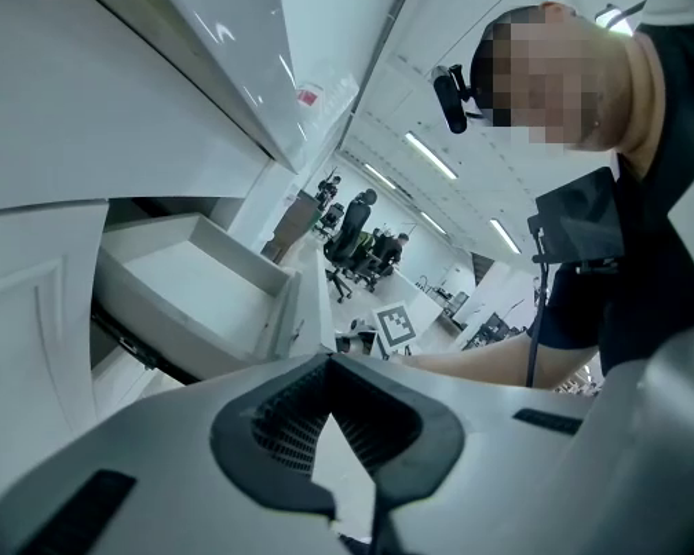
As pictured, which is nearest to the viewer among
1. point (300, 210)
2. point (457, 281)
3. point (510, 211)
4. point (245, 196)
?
point (245, 196)

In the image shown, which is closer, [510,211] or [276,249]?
[276,249]

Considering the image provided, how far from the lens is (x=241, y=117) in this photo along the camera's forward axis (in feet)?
0.443

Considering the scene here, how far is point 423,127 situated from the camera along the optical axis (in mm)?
3006

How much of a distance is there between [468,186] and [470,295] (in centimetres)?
399.0

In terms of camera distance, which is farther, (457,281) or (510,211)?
(457,281)

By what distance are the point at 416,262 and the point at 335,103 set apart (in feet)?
18.751

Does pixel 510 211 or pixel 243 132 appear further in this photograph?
pixel 510 211

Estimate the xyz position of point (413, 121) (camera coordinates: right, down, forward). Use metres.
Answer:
(1.236, -2.715, 3.016)

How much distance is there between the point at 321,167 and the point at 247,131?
5527 millimetres

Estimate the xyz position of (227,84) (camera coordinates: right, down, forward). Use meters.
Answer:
(-0.063, -0.103, 0.073)

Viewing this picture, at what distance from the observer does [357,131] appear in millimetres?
4401

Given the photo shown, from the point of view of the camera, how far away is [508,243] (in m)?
4.222

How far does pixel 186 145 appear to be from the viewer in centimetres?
12.1

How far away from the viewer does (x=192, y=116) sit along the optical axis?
104 millimetres

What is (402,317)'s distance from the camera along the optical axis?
1.016 ft

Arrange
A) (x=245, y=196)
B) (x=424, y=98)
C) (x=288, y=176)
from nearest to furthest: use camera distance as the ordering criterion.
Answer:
1. (x=245, y=196)
2. (x=288, y=176)
3. (x=424, y=98)

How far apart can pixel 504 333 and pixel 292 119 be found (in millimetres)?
6865

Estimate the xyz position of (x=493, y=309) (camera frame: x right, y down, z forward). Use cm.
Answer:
(458.3, 106.8, 586.7)

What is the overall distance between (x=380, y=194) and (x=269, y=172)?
548.3 cm

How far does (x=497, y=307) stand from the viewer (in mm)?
5779

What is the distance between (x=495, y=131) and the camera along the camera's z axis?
2.058 m

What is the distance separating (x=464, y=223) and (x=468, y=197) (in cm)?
157.9
